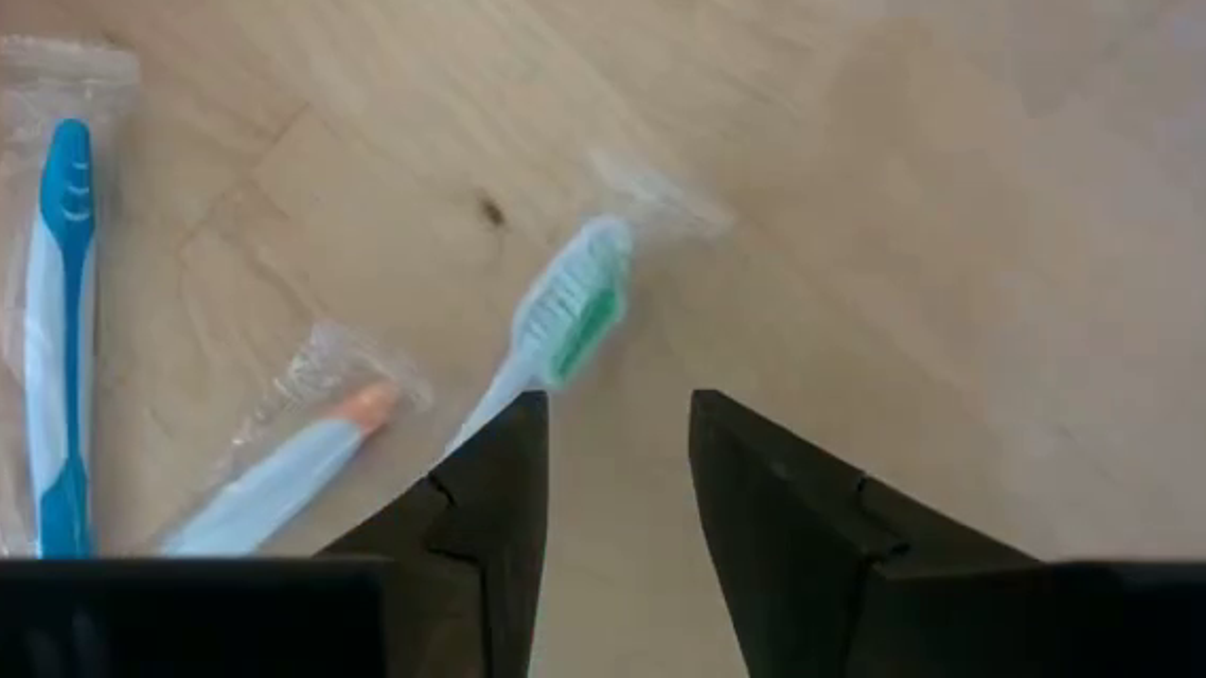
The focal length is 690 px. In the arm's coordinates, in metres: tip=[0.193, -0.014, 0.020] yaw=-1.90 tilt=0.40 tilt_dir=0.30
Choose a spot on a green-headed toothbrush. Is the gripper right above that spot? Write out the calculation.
Green-headed toothbrush: at (558, 329)
Where the gripper would land: (635, 389)
Error right in the image ≈ -0.015 m
Error up in the image ≈ 0.012 m
Image right, in the arm's axes = (cos(yaw), sin(yaw)) = (cos(-1.90), sin(-1.90)) = (-0.323, -0.946)
Image up, in the arm's axes = (-sin(yaw), cos(yaw)) = (0.946, -0.323)
Move = error right × image right + error up × image up = -0.015 × (-0.323, -0.946) + 0.012 × (0.946, -0.323) = (0.016, 0.010) m
New position = tip + move = (0.193, -0.014) + (0.016, 0.010) = (0.209, -0.004) m
Distance to move = √(0.016² + 0.010²) = 0.019 m
Lined up (within 0.02 m)? 0.019 < 0.02, so yes
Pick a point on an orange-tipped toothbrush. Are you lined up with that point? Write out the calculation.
Orange-tipped toothbrush: at (293, 469)
Where the gripper would land: (635, 389)
Error right in the image ≈ -0.073 m
Error up in the image ≈ -0.020 m
Image right, in the arm's axes = (cos(yaw), sin(yaw)) = (cos(-1.90), sin(-1.90)) = (-0.323, -0.946)
Image up, in the arm's axes = (-sin(yaw), cos(yaw)) = (0.946, -0.323)
Move = error right × image right + error up × image up = -0.073 × (-0.323, -0.946) + (-0.020) × (0.946, -0.323) = (0.005, 0.076) m
New position = tip + move = (0.193, -0.014) + (0.005, 0.076) = (0.198, 0.062) m
Distance to move = √(0.005² + 0.076²) = 0.076 m
Lined up (within 0.02 m)? 0.076 ≥ 0.02, so no
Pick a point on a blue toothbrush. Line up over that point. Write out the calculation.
Blue toothbrush: at (60, 340)
Where the gripper would land: (635, 389)
Error right in the image ≈ -0.126 m
Error up in the image ≈ 0.008 m
Image right, in the arm's axes = (cos(yaw), sin(yaw)) = (cos(-1.90), sin(-1.90)) = (-0.323, -0.946)
Image up, in the arm's axes = (-sin(yaw), cos(yaw)) = (0.946, -0.323)
Move = error right × image right + error up × image up = -0.126 × (-0.323, -0.946) + 0.008 × (0.946, -0.323) = (0.048, 0.117) m
New position = tip + move = (0.193, -0.014) + (0.048, 0.117) = (0.241, 0.103) m
Distance to move = √(0.048² + 0.117²) = 0.126 m
Lined up already (within 0.02 m)? 0.126 ≥ 0.02, so no
